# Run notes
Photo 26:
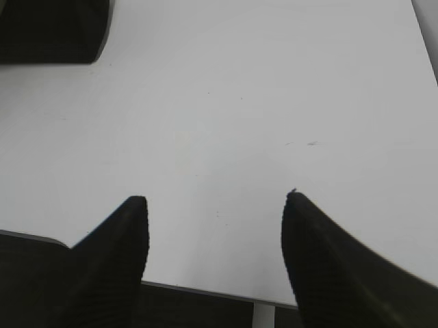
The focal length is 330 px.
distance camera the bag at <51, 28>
406 millimetres
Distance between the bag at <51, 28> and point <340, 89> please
359 millimetres
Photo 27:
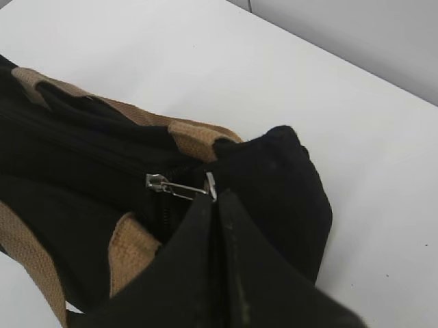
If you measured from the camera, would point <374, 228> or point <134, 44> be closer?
point <374, 228>
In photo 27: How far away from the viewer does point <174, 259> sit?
78 millimetres
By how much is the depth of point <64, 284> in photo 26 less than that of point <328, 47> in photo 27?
340 millimetres
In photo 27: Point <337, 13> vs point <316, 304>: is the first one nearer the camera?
no
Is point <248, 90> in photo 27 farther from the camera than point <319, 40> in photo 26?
no
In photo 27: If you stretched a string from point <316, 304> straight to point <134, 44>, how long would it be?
456 millimetres
